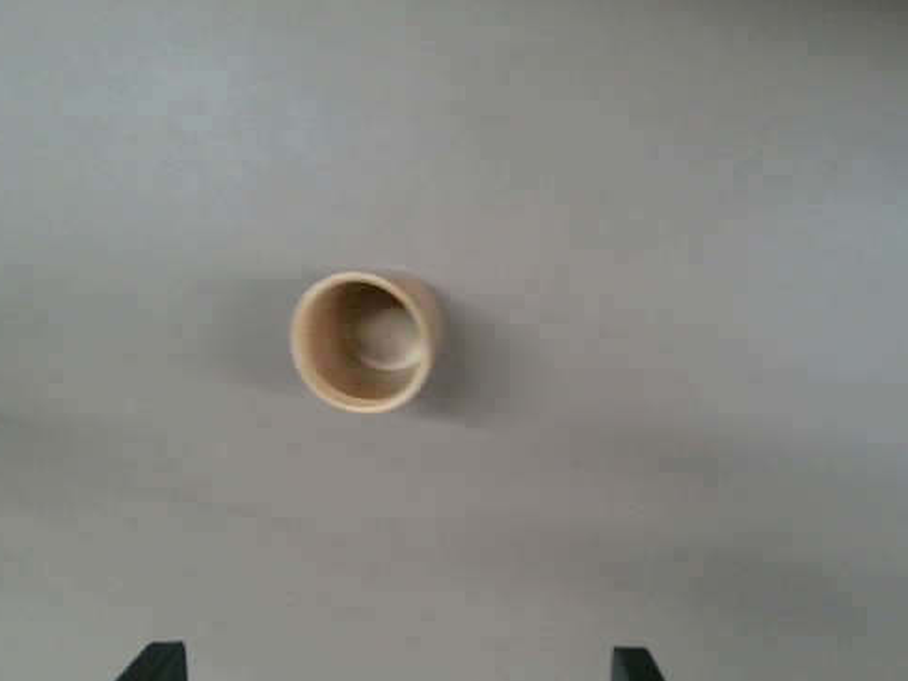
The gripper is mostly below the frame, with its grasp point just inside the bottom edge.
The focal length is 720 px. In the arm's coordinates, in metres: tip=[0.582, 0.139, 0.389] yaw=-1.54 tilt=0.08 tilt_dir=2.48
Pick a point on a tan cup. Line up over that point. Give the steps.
Tan cup: at (365, 333)
Where the gripper would land: (460, 390)
Error right in the image ≈ -0.070 m
Error up in the image ≈ 0.044 m
Image right, in the arm's axes = (cos(yaw), sin(yaw)) = (cos(-1.54), sin(-1.54)) = (0.031, -1.000)
Image up, in the arm's axes = (-sin(yaw), cos(yaw)) = (1.000, 0.031)
Move = error right × image right + error up × image up = -0.070 × (0.031, -1.000) + 0.044 × (1.000, 0.031) = (0.042, 0.071) m
New position = tip + move = (0.582, 0.139) + (0.042, 0.071) = (0.624, 0.210) m
Length of the move = √(0.042² + 0.071²) = 0.082 m
Already lined up (within 0.02 m)? 0.082 ≥ 0.02, so no
